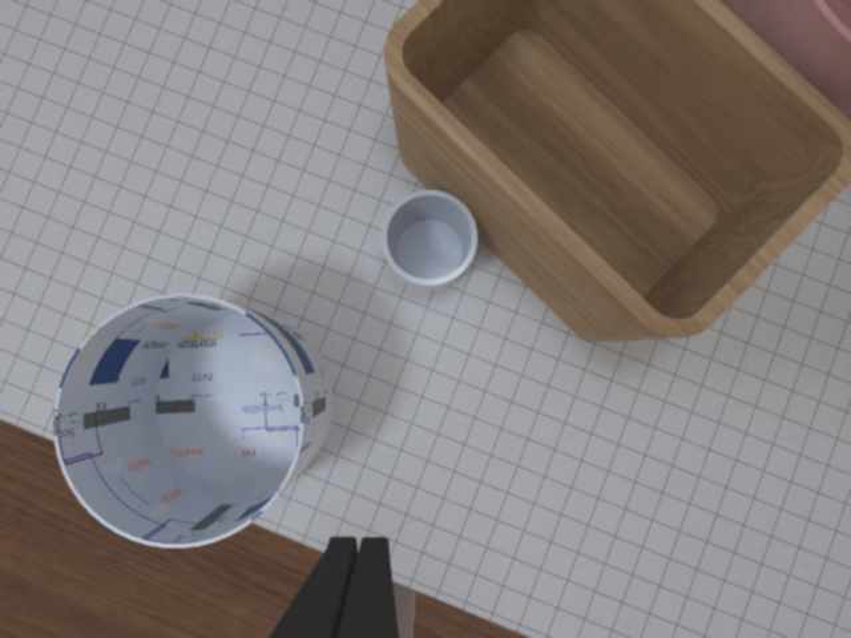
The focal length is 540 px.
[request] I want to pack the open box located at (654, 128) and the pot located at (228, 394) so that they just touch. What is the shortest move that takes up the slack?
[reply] 11.8 centimeters
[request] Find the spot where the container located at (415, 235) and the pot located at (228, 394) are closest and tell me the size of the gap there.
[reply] 6.5 centimeters
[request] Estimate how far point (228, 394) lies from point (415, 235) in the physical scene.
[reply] 15.3 centimeters
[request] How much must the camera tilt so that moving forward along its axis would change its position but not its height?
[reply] 87°
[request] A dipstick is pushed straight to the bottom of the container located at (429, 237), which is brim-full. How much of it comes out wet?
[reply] 4.5 centimeters
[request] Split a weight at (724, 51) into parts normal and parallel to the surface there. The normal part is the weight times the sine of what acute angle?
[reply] 0°
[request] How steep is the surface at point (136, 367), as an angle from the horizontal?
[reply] 88°
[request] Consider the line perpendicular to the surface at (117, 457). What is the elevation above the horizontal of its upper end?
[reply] 2°
